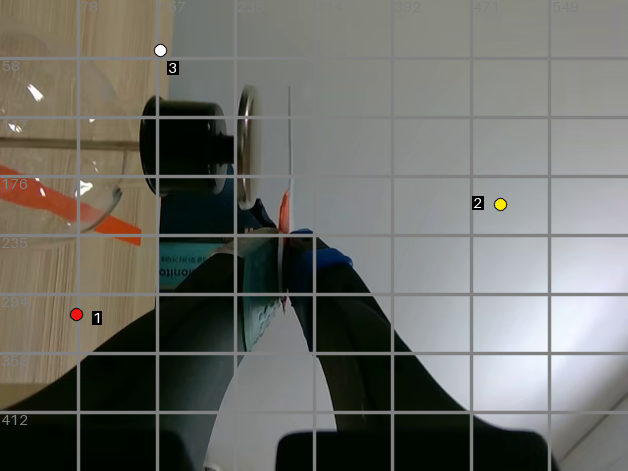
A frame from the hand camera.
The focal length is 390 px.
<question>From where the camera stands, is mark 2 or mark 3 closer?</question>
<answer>Mark 3</answer>
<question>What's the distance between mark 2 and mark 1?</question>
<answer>109.0 centimetres</answer>
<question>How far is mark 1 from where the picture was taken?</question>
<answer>30.3 centimetres</answer>
